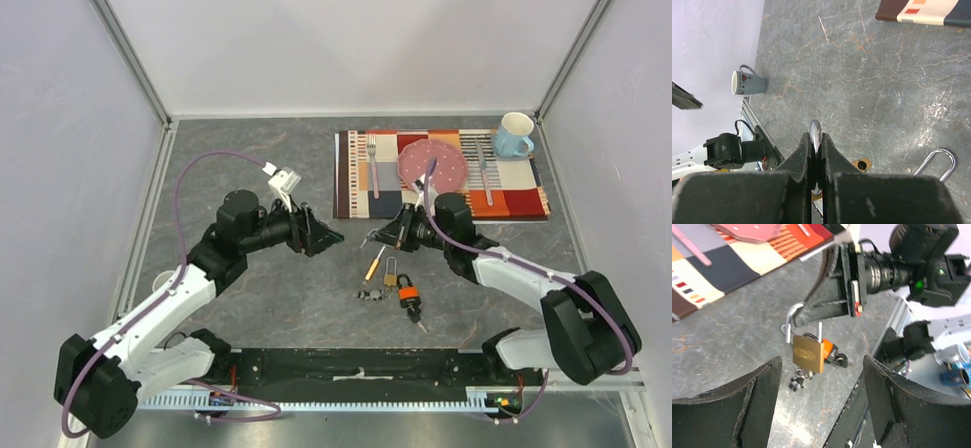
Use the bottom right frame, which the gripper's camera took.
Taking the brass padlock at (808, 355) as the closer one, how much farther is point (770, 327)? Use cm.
7.8
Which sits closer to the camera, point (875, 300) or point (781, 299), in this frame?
point (781, 299)
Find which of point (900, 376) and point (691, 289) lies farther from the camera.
point (691, 289)
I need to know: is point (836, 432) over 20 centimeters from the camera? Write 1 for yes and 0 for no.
1
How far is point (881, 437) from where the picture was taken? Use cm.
10.0
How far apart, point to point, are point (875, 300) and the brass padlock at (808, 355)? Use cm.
42.6
